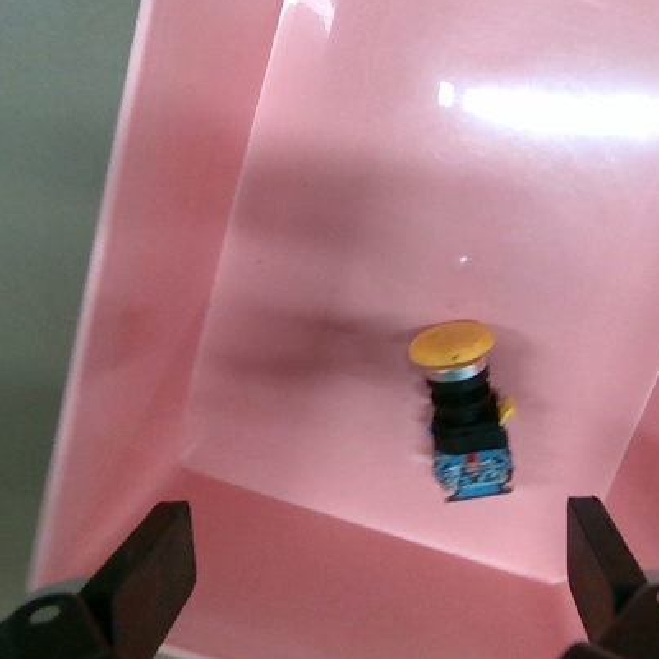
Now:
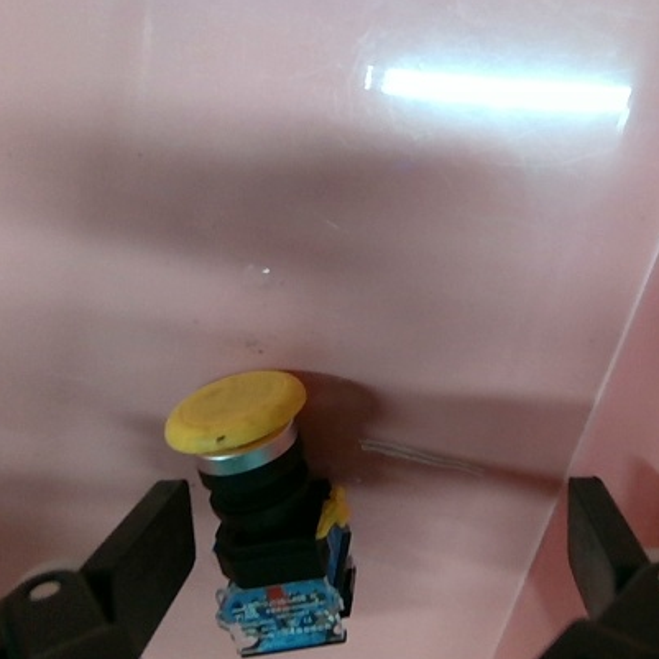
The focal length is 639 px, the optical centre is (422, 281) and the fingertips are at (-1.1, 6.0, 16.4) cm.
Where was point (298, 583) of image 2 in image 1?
[486, 452]
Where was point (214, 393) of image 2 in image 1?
[433, 335]
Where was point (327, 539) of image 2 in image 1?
[504, 426]
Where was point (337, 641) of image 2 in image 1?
[507, 492]
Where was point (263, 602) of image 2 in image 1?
[463, 464]
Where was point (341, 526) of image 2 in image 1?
[511, 419]
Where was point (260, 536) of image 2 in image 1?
[467, 421]
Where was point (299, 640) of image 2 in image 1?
[483, 490]
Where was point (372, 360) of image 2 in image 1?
[528, 316]
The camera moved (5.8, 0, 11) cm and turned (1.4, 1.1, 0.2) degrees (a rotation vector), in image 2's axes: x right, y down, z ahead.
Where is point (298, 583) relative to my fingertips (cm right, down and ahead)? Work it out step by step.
In image 1: (486, 452)
Lens distortion: small
With the camera's turn undone = (486, 452) rotated by (-1.4, -1.1, -0.2) degrees = (475, 468)
Parallax in x = 475 − 298 = 177 px
Pixels from centre = 475 − 422 = 53 px
Depth = (focal length × move right − pixels from centre × move ahead) ÷ parallax = (639 × 5.8 − 53 × 11) ÷ 177 = (3706.2 − 583) ÷ 177 = 3123.2 ÷ 177 = 17.6 cm
Right of the camera = (x − centre x) × depth ÷ focal length = (298 − 422) × 17.6 ÷ 639 = -3.4 cm
Down from the camera = (y − centre y) × depth ÷ focal length = (583 − 281) × 17.6 ÷ 639 = 8.3 cm
From the fingertips = (right, down, depth) − fingertips = (-3.4, 8.3, 17.6) − (-1.1, 6.0, 16.4) = (-2.3, 2.3, 1.2) cm
Is that point where the fingertips would close? no
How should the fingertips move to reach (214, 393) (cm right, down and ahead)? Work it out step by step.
In image 1: (433, 335)
Lens distortion: small
With the camera's turn undone = (433, 335) rotated by (-1.4, -1.1, -0.2) degrees = (421, 351)
Parallax in x = 421 − 214 = 207 px
Pixels from centre = 421 − 422 = -1 px
Depth = (focal length × move right − pixels from centre × move ahead) ÷ parallax = (639 × 5.8 − (-1) × 11) ÷ 207 = (3706.2 − (-11)) ÷ 207 = 3717.2 ÷ 207 = 18.0 cm
Right of the camera = (x − centre x) × depth ÷ focal length = (214 − 422) × 18.0 ÷ 639 = -5.9 cm
Down from the camera = (y − centre y) × depth ÷ focal length = (393 − 281) × 18.0 ÷ 639 = 3.2 cm
From the fingertips = (right, down, depth) − fingertips = (-5.9, 3.2, 18.0) − (-1.1, 6.0, 16.4) = (-4.8, -2.8, 1.6) cm
Is that point where the fingertips would close? no
